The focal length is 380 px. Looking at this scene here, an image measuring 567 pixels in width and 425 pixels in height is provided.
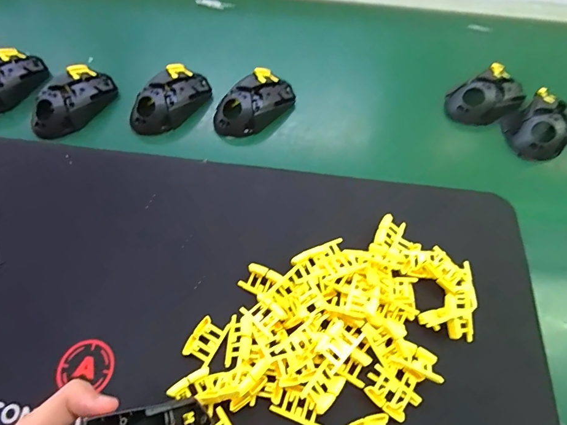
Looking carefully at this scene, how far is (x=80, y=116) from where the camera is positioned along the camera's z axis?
0.47 m

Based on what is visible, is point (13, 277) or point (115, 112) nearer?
point (13, 277)

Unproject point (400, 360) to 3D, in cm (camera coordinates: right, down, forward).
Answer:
(10.0, 12.6, 32.3)

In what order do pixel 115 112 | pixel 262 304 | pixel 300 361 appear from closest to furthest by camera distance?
1. pixel 300 361
2. pixel 262 304
3. pixel 115 112

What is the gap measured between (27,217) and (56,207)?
1.13 inches

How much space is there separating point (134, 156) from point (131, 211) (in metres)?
0.07

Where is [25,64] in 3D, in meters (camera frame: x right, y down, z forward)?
(-0.345, -0.198, 0.503)

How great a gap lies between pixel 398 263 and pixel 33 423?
30.6cm

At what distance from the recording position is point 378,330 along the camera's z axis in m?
0.33

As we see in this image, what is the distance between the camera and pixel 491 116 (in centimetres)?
49.6

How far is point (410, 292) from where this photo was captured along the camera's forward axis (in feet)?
1.15

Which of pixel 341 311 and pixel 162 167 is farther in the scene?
pixel 162 167

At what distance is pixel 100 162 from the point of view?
43.1cm

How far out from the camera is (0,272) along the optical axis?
0.37 m

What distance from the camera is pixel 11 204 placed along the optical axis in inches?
15.92

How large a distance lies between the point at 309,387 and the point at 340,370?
0.04 metres

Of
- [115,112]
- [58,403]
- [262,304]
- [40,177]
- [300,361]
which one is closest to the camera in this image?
[58,403]

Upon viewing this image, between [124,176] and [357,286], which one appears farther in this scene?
[124,176]

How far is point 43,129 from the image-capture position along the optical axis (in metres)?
0.46

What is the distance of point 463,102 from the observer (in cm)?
49.2

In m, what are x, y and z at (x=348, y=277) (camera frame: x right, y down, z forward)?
(0.061, 0.061, 0.356)

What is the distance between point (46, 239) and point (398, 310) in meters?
0.36

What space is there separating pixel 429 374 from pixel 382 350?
41 millimetres
